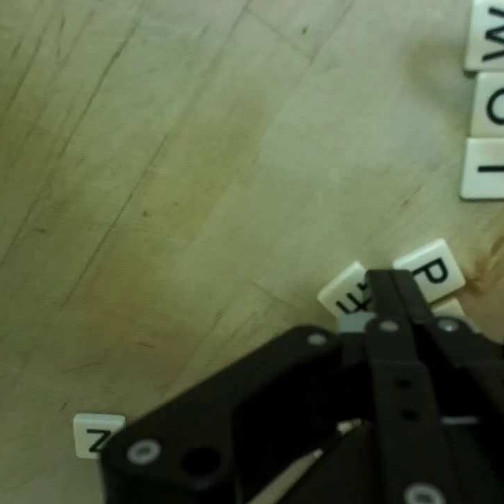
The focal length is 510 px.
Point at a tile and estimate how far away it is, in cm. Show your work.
Location: (495, 162)
Opposite edges: (495, 138), (495, 199)
Size in the image = 199 - 138 = 61 px
Physical size ≈ 1.8 cm
Distance = focal length * physical size / size in the image = 510 * 1.8 / 61 = 15.0 cm
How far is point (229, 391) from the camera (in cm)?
10.1
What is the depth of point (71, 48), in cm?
14.5
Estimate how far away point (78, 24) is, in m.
0.142
